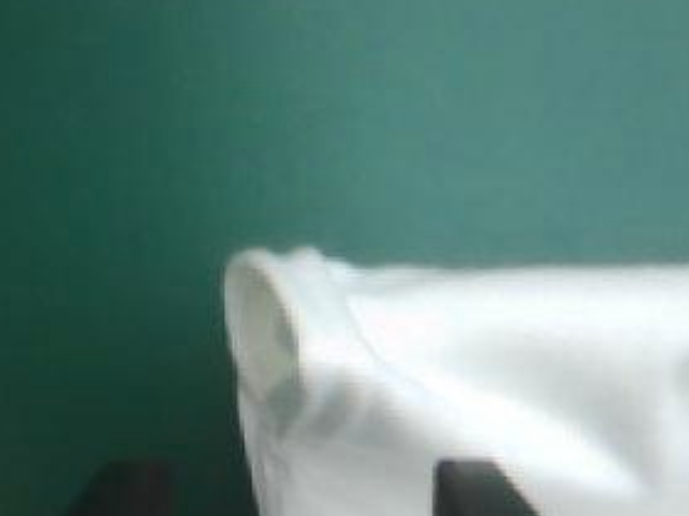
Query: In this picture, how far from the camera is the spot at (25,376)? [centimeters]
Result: Roughly 19.3 centimeters from the viewpoint.
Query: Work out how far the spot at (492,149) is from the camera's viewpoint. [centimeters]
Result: Somewhere near 19.9 centimeters.
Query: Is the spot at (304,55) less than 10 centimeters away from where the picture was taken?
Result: Nope.
